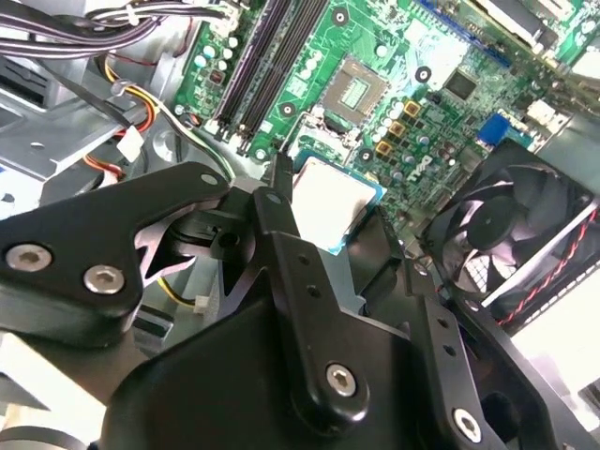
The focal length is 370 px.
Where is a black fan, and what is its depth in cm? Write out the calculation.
Location: (516, 202)
Endpoints: (446, 278), (549, 167)
Size in pixels = √((549 − 446)² + (278 − 167)²) = 151 px
True size ≈ 9.0 cm
Distance = focal length × true size / size in pixels = 370 × 9.0 / 151 = 22.1 cm
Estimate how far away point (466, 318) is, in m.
0.112
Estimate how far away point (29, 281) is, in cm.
5.8
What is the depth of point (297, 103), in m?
0.289
